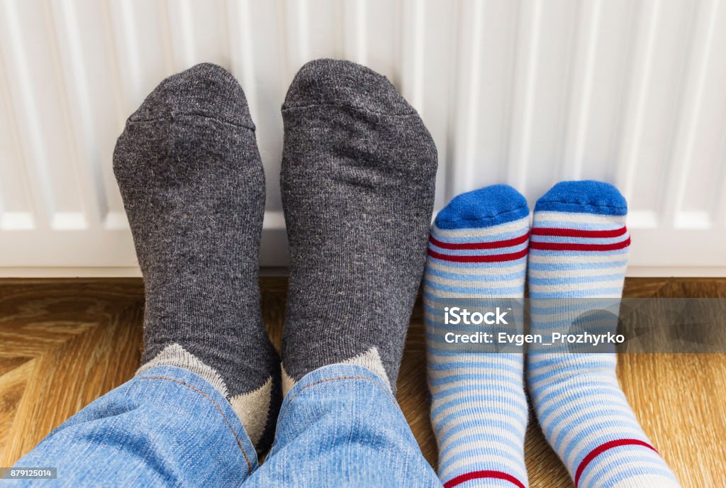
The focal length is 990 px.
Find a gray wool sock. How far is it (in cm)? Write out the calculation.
Position in the image: (200, 238)
Edge pixels: (174, 75), (259, 447)
Apparent span = √((259 − 174)² + (447 − 75)²) = 382 px
True span ≈ 25.0 cm
Depth = focal length × true span ÷ apparent span = 990 × 25.0 ÷ 382 = 64.8 cm
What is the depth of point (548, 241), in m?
0.689
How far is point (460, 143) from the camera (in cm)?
65.1
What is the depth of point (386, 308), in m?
0.657
